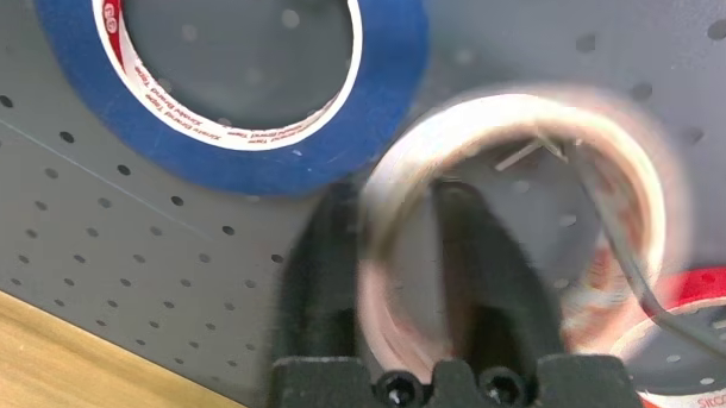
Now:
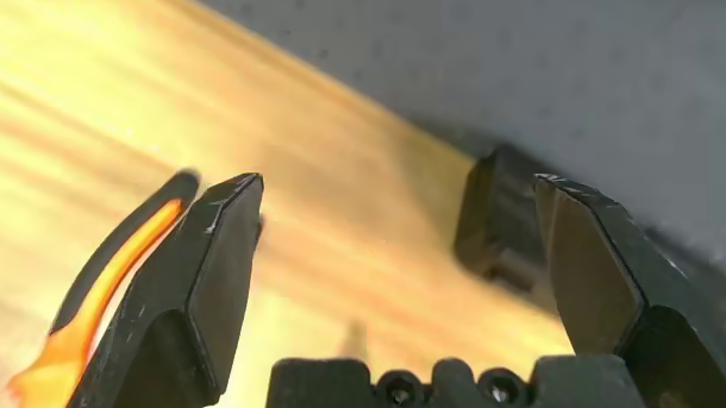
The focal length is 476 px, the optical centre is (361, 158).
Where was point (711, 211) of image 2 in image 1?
out of view
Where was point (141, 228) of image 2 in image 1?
out of view
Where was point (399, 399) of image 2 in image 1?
on the gripper
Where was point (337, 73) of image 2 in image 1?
[118, 341]
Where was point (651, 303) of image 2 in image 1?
on the gripper
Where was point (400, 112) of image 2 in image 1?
[187, 375]
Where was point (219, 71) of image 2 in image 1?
out of view
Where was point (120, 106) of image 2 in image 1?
out of view
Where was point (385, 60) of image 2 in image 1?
[164, 334]
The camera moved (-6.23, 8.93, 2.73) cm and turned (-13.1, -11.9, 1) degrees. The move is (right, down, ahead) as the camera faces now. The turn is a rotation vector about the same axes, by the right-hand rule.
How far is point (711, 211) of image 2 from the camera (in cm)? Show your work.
In image 1: out of view, so can't triangulate
Depth: about 27.6 cm
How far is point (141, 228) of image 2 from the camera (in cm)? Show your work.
In image 1: out of view, so can't triangulate
Depth: about 19.3 cm
